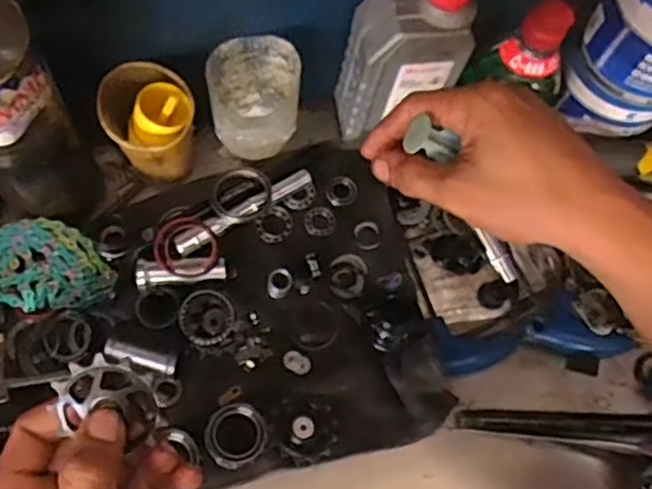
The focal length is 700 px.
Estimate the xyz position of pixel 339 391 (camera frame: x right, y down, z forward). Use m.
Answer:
(0.010, 0.112, 0.534)

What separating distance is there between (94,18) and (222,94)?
116mm

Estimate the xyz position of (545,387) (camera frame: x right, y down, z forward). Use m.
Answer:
(0.171, 0.112, 0.558)

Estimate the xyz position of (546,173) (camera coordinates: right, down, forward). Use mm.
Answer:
(107, -34, 345)

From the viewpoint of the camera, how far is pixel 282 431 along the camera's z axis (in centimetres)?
51.1

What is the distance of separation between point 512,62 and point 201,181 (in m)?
0.274

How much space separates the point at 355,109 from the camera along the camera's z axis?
569 mm

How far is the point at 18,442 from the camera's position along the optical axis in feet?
1.015

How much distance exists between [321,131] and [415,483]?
31.0 cm

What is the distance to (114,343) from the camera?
0.507 meters

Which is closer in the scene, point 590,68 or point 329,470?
point 329,470

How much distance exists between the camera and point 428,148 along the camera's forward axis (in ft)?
1.310

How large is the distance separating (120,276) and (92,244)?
35mm

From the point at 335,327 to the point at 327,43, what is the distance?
0.235m

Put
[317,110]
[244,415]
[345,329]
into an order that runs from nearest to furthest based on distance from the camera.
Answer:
[244,415] < [345,329] < [317,110]

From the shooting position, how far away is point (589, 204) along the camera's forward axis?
0.342m

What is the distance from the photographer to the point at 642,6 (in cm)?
49.0

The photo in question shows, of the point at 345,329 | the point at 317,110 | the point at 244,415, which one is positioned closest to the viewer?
the point at 244,415

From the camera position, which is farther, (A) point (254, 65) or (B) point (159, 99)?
(A) point (254, 65)

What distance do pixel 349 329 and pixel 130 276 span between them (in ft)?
0.583

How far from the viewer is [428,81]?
54.2 cm

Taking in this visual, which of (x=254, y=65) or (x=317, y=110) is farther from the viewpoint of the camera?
(x=317, y=110)

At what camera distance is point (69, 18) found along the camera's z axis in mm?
534
